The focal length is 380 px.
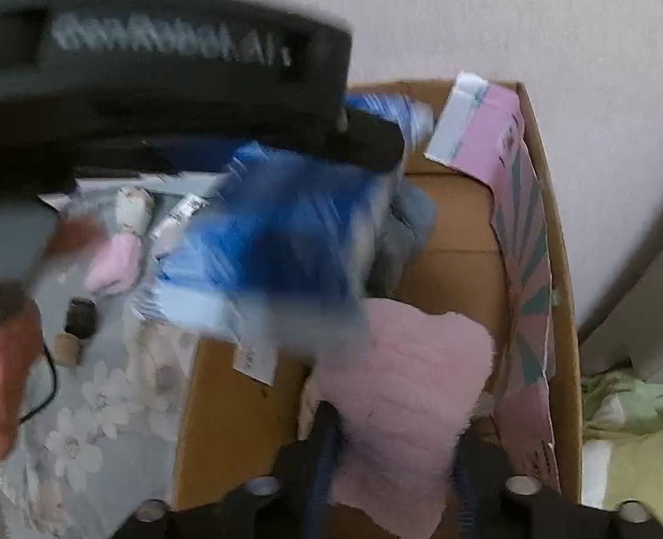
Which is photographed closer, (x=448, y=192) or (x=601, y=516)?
(x=601, y=516)

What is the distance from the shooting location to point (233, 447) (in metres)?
0.172

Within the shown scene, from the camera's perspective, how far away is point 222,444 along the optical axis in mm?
166

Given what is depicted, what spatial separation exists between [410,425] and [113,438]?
310 millimetres

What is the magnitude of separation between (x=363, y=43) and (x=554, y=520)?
0.291 m

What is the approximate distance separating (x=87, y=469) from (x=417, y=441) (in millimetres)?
344

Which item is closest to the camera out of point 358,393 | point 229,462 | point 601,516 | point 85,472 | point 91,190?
point 601,516

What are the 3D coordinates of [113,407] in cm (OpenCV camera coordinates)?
(-20.8, 11.9, 29.7)

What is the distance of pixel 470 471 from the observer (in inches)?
3.00

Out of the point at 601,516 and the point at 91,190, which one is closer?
the point at 601,516

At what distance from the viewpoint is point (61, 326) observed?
360mm

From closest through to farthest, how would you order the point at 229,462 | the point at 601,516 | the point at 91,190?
the point at 601,516
the point at 229,462
the point at 91,190

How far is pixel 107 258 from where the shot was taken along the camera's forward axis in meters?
0.347

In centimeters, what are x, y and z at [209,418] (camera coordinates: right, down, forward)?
(-5.9, 6.7, 16.4)

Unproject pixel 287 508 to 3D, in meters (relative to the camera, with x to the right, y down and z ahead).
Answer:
(-0.011, 0.049, 0.068)

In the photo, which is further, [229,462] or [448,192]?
[448,192]

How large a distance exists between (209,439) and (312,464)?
10.3 centimetres

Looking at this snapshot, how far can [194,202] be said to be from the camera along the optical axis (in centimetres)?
39.3

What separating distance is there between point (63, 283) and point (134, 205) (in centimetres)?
14.0

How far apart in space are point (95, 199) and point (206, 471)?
434mm

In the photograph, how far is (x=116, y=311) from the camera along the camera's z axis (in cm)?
35.0

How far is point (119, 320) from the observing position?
0.343 meters

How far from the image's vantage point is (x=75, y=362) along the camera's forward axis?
0.328 metres
